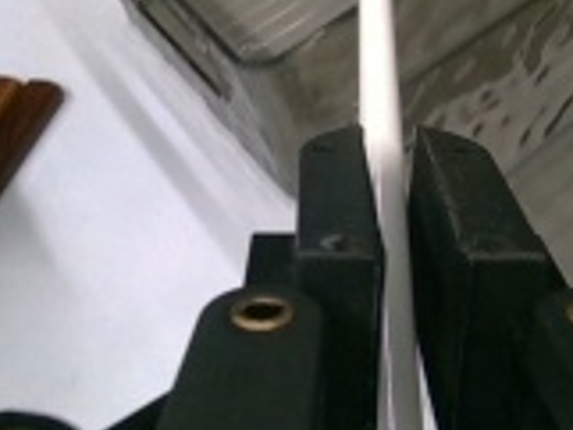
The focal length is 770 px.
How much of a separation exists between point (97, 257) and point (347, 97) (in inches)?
4.38

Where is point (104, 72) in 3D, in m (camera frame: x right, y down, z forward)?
(-0.080, -0.064, 0.341)

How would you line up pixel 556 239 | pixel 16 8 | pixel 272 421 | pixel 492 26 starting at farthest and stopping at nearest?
pixel 16 8, pixel 556 239, pixel 492 26, pixel 272 421

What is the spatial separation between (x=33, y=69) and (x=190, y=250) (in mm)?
135

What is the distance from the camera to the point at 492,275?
0.235 feet

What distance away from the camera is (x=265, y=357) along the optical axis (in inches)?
2.49

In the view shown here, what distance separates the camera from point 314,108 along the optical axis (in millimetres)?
241

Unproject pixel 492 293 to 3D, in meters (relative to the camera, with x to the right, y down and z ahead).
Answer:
(0.019, 0.007, 0.072)

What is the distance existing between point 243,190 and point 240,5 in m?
0.103

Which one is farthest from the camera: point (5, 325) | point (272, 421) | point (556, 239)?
point (5, 325)

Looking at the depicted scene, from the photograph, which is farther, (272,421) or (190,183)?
(190,183)

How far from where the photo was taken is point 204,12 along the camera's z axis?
349 millimetres

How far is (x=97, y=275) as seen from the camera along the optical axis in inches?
11.19

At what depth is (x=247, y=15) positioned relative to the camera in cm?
34.2

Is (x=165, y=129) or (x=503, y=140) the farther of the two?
(x=165, y=129)

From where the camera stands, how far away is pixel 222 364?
0.207 feet

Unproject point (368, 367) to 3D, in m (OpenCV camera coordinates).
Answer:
(0.008, 0.014, 0.075)

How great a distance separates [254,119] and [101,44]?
0.443 feet

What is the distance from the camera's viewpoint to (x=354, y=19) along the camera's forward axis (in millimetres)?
223

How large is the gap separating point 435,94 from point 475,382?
0.148 m

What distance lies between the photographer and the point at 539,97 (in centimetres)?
25.2

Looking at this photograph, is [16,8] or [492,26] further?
[16,8]
